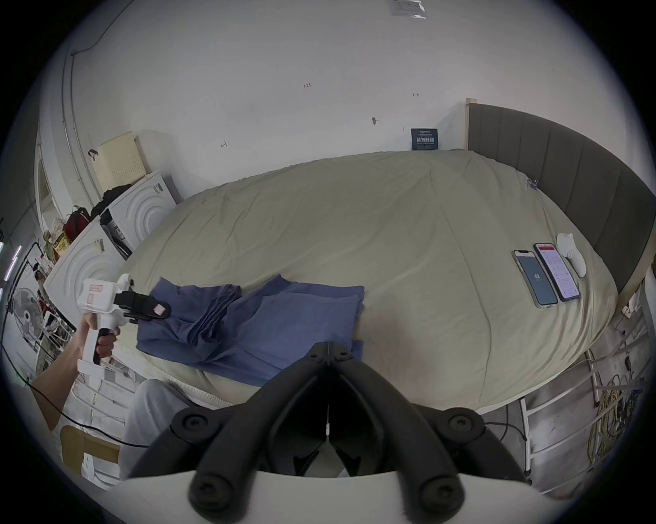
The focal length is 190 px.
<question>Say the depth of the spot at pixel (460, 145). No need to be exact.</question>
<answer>approx. 91 cm</answer>
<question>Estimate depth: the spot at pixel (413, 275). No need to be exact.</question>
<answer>approx. 32 cm</answer>
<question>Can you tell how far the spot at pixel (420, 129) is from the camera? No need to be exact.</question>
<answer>approx. 91 cm</answer>
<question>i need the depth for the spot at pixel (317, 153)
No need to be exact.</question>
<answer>approx. 108 cm</answer>
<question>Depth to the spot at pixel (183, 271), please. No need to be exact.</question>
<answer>approx. 47 cm</answer>
